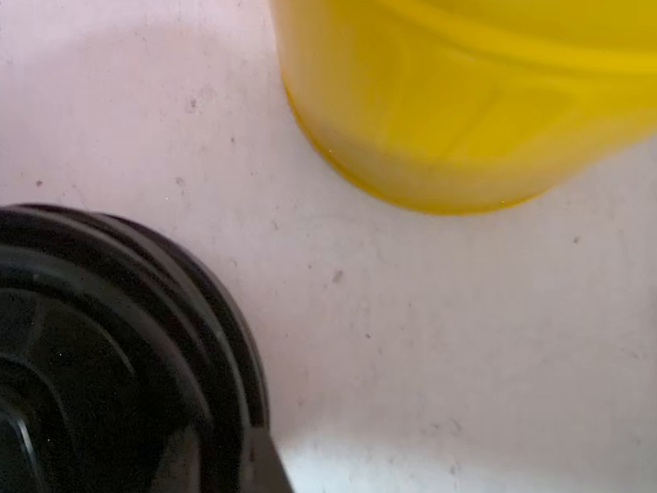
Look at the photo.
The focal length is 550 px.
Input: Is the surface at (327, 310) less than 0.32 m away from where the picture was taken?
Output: Yes
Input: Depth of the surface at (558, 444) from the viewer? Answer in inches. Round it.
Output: 6 in
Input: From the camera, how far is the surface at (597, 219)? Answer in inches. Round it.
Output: 6 in
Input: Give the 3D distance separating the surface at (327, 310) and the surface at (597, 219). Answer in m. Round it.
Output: 0.07 m
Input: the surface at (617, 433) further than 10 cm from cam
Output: Yes
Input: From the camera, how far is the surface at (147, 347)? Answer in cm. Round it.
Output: 10 cm
